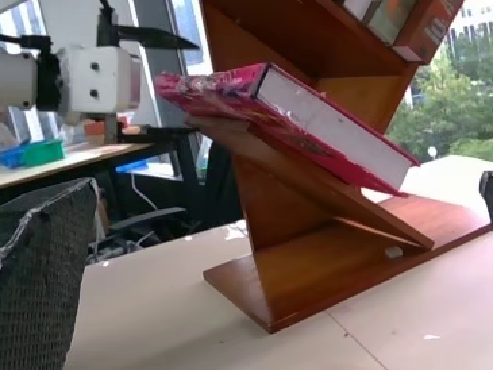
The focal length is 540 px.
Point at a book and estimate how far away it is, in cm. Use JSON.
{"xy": [288, 124], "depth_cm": 36.5}
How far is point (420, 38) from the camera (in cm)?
44.9
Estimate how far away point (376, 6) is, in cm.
45.5
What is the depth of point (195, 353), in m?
0.434
